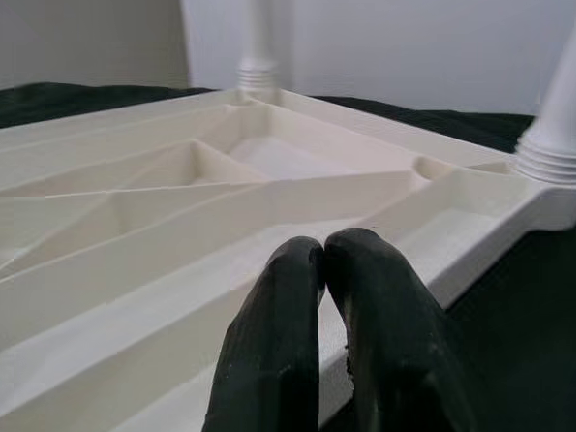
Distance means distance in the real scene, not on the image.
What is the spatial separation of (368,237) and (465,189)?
0.661 ft

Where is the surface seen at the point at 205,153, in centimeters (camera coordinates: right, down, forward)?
(-6.2, -4.7, 29.4)

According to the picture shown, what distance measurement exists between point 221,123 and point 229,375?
33.5 centimetres

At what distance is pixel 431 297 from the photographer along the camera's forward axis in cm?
7.0

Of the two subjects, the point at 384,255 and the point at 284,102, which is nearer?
the point at 384,255

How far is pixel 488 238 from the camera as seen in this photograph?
0.20m

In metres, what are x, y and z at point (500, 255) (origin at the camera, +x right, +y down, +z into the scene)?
(0.126, 0.023, 0.229)

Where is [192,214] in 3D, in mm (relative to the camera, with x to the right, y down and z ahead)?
(-53, -1, 217)

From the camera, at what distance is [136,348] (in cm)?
13.9

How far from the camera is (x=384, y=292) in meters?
0.07

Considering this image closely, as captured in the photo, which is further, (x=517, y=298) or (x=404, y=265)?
(x=517, y=298)

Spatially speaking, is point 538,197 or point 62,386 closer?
point 62,386

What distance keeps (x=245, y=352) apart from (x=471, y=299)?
17.3 cm

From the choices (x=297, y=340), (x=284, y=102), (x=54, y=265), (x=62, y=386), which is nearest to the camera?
(x=297, y=340)

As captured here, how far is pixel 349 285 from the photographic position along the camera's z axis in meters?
0.08

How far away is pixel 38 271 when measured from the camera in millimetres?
170

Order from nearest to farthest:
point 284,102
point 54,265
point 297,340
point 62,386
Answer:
point 297,340, point 62,386, point 54,265, point 284,102

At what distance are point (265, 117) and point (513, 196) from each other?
0.24 meters

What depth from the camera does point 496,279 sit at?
0.711 feet

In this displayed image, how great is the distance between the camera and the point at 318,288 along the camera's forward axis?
0.08 meters

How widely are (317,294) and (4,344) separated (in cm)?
16.2

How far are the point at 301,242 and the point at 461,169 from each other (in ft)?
0.70

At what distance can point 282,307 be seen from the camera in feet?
0.22
